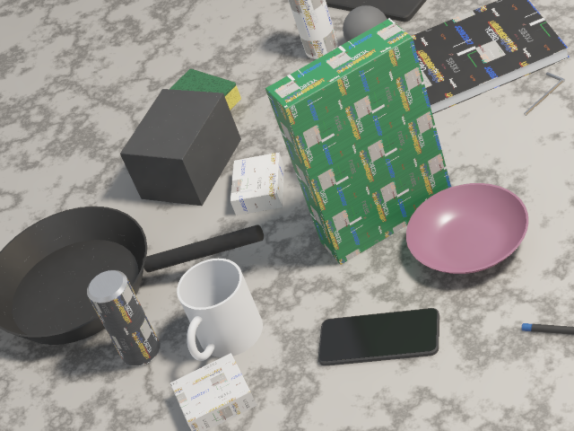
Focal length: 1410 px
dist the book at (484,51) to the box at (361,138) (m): 0.39
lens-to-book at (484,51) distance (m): 2.05
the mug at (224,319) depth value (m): 1.74
